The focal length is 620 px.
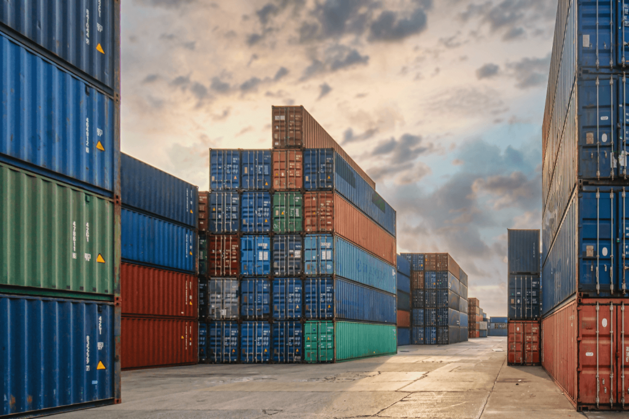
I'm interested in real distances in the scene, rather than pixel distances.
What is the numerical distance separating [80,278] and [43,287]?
135cm

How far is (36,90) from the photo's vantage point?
47.3 ft

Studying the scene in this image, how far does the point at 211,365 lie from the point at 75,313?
20.0 m

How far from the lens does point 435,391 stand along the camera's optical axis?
67.2ft

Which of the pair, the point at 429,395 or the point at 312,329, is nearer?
the point at 429,395

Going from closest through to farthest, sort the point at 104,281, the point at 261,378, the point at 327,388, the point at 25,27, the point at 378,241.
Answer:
the point at 25,27, the point at 104,281, the point at 327,388, the point at 261,378, the point at 378,241

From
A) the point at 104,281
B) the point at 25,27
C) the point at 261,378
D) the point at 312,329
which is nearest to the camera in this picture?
the point at 25,27

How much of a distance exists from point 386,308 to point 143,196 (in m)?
25.2

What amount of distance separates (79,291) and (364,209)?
29670 millimetres

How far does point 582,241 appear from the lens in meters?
16.1

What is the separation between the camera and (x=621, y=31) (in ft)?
54.4

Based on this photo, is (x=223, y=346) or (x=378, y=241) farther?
(x=378, y=241)

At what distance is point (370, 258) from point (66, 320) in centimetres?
3145

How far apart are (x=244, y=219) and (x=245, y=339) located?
693 centimetres

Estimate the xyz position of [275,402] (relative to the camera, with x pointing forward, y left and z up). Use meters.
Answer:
(17.27, 1.09, -5.38)

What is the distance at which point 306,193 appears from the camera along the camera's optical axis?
36.1 metres

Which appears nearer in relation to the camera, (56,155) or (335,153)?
(56,155)

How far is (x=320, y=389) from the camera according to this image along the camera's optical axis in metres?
21.0

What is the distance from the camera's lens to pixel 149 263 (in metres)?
31.0

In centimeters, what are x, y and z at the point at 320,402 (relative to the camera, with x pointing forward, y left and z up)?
(1750, -16, -543)

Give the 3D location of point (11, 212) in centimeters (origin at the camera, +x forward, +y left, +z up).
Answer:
(1355, 661, -7)

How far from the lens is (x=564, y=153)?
64.6 feet

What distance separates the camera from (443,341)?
7931cm
